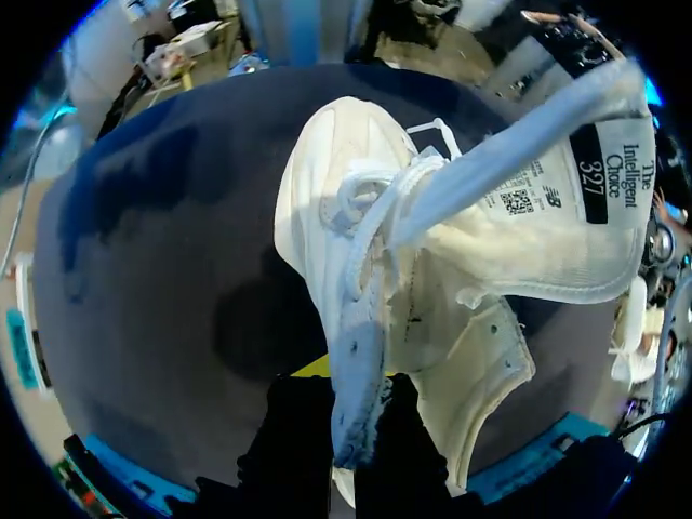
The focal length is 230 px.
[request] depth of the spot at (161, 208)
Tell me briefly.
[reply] It's 19.9 centimeters away.
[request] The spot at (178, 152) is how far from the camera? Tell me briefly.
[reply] Somewhere near 20.3 centimeters.
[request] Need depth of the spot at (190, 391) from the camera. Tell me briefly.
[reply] The spot at (190, 391) sits about 19.1 centimeters away.
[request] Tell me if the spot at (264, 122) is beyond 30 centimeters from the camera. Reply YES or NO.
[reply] NO
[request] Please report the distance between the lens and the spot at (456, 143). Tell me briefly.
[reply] The spot at (456, 143) sits about 22.8 centimeters away.
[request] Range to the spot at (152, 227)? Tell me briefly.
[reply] 19.8 centimeters, roughly.
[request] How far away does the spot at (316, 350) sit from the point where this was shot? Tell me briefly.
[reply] It's 20.3 centimeters away.
